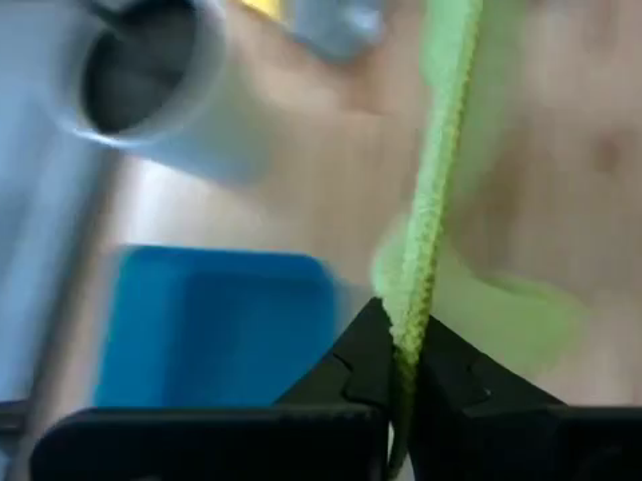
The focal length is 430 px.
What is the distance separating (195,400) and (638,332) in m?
0.364

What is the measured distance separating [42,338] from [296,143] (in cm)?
32.4

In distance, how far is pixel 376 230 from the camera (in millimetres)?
376

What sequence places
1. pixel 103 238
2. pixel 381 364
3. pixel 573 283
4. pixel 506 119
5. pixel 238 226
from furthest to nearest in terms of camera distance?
pixel 103 238
pixel 238 226
pixel 506 119
pixel 573 283
pixel 381 364

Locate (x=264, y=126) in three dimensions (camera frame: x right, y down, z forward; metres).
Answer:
(-0.052, -0.107, 0.412)

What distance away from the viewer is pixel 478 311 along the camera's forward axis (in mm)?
332

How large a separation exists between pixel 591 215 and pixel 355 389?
33.5cm

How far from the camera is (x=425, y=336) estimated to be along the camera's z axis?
8.0 centimetres

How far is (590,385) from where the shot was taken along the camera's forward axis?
0.970 feet

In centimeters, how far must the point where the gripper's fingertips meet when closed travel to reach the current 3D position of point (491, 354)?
25.1

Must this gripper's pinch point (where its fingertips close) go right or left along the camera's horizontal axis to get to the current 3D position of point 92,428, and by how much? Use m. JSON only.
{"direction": "left", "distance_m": 0.038}

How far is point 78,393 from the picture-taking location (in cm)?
43.4

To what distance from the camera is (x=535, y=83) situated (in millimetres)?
359

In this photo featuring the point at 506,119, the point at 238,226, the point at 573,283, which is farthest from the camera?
the point at 238,226

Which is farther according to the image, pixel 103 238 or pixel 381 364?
pixel 103 238

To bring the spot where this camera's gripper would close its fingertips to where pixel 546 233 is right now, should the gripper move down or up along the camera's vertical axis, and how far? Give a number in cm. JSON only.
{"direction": "up", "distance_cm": 2.6}

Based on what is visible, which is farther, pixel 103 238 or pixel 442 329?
pixel 103 238

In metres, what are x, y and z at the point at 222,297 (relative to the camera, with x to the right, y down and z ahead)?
(-0.090, 0.053, 0.410)

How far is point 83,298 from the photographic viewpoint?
1.505 feet

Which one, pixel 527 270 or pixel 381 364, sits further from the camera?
pixel 527 270

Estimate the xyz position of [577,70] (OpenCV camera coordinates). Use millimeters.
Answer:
(218, -145, 350)

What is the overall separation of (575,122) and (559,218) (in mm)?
84

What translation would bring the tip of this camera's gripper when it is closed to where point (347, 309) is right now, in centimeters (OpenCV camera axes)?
(0.3, 3.8, 26.0)

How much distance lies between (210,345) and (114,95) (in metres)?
0.222

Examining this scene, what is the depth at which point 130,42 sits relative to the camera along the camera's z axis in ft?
1.148

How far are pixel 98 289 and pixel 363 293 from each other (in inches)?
10.82

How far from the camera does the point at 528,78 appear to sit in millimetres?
362
